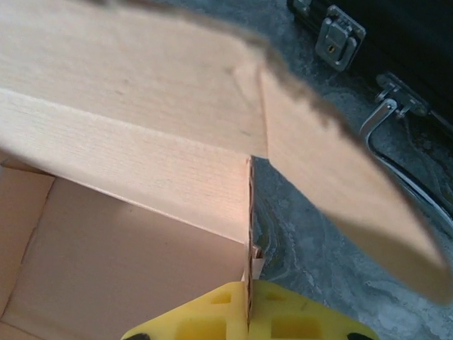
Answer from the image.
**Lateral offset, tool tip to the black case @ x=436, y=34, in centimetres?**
right: 9.3 centimetres

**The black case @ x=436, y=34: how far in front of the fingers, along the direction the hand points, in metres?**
around 0.100 metres

